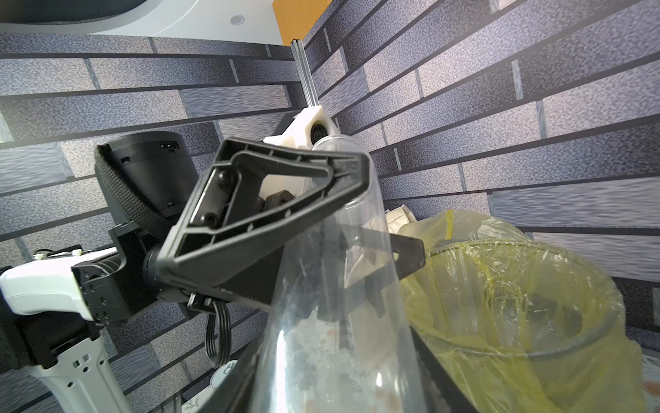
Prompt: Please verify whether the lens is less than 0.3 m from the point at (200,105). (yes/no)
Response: No.

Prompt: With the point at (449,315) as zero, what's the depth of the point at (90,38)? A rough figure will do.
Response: That's about 0.19 m.

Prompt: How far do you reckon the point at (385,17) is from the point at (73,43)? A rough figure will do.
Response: About 0.80 m apart.

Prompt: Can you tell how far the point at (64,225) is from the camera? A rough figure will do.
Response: Depth: 0.55 m.

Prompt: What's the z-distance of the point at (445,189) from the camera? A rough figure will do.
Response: Depth: 0.66 m.

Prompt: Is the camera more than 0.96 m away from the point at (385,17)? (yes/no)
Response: No.

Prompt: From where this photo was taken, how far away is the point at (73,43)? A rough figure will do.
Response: Approximately 0.57 m.

